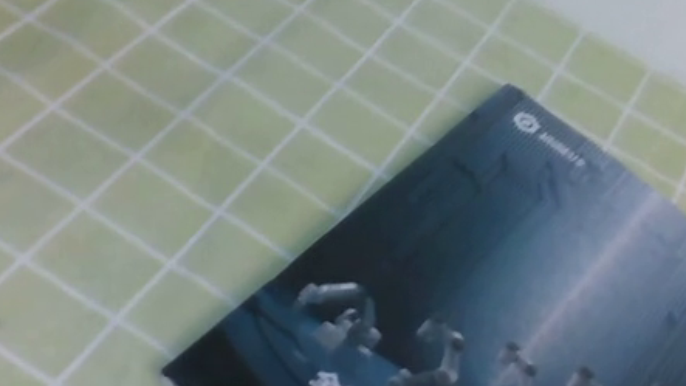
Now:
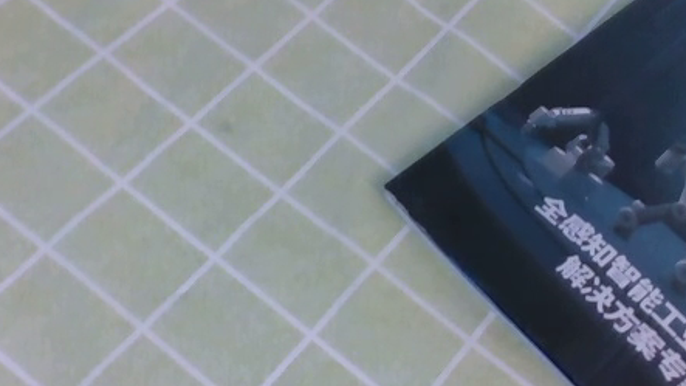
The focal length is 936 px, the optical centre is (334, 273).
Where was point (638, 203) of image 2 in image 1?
[405, 372]
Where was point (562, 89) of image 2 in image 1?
[329, 265]
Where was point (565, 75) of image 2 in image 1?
[332, 253]
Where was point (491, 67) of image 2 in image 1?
[262, 248]
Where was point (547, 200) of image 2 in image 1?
[321, 374]
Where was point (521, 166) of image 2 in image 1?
[295, 342]
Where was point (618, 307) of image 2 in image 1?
out of view
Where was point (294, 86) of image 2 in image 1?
[68, 275]
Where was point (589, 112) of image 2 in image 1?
[355, 287]
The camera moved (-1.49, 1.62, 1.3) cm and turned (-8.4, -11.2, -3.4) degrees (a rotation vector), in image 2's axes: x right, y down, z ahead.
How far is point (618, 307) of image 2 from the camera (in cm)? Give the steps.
In image 1: out of view, so can't triangulate
Estimated depth ≈ 37.3 cm
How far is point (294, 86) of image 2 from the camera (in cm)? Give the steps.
In image 1: (68, 275)
Lens distortion: small
Without the rotation = (68, 275) rotated by (8.4, 11.2, 3.4) degrees = (260, 129)
Disparity in y = 129 - 86 = 43 px
Pixels from centre = 129 - 273 = -144 px
Depth = (focal length · move down - pixels from centre · move ahead) / disparity = (936 · 1.62 - (-144) · 1.3) / 43 = (1516.32 - (-187.2)) / 43 = 1703.52 / 43 = 39.6 cm
